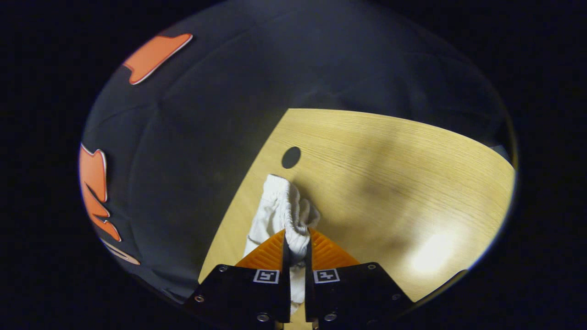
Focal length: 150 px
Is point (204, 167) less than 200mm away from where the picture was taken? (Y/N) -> N
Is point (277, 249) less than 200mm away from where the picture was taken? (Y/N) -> Y
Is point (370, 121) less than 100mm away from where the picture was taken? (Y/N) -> N
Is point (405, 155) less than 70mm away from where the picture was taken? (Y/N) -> N
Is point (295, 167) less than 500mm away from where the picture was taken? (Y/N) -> Y
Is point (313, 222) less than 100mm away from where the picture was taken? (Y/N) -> N
